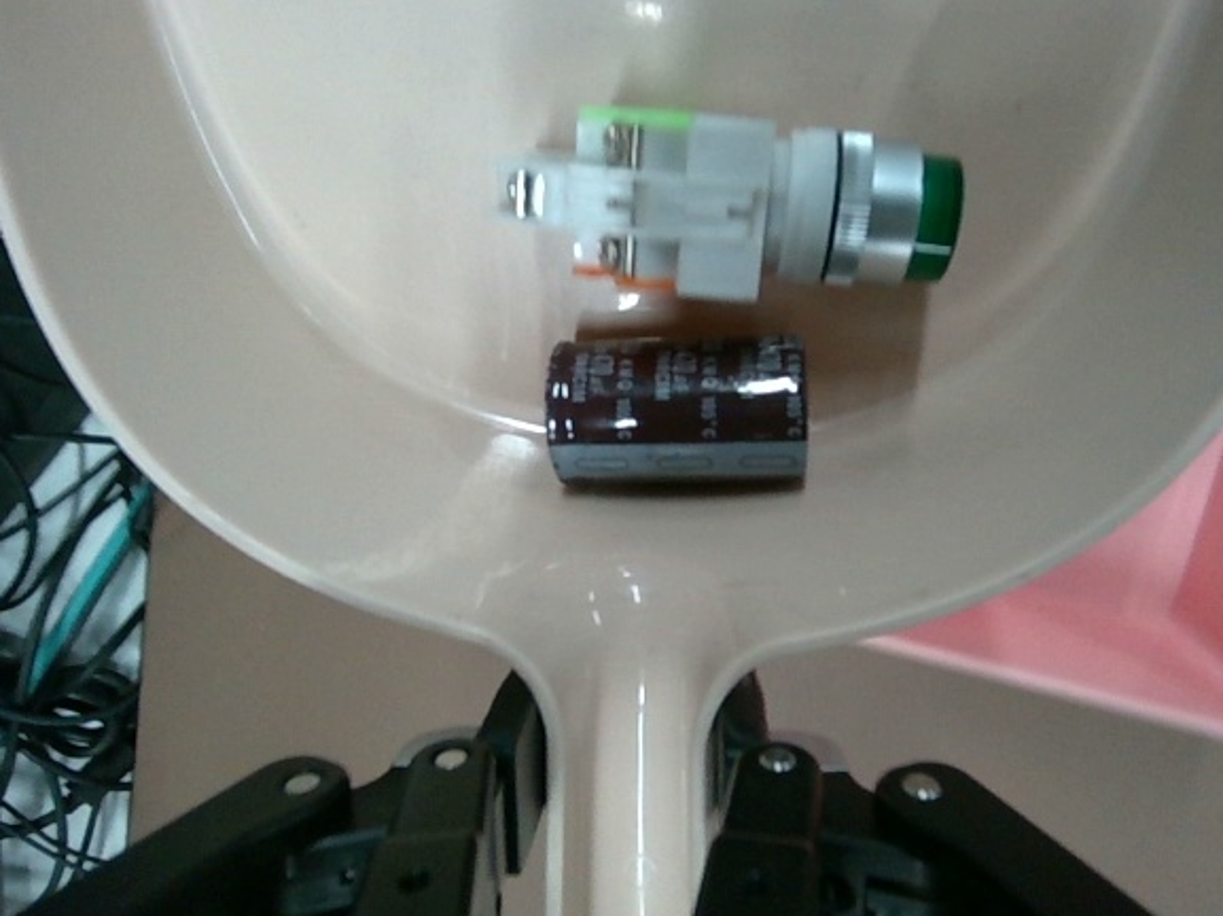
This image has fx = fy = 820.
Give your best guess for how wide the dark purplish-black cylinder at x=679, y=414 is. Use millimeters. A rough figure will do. 30
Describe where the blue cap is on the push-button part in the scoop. The cap on the push-button part is green, not blue, and it is at the right end.
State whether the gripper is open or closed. Closed around a handle
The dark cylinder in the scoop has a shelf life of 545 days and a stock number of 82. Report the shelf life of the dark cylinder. 545 days
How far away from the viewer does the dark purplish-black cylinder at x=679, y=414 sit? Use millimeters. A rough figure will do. 172
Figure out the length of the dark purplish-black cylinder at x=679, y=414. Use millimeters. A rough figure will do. 55
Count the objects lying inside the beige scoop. There are two objects lying in the scoop.
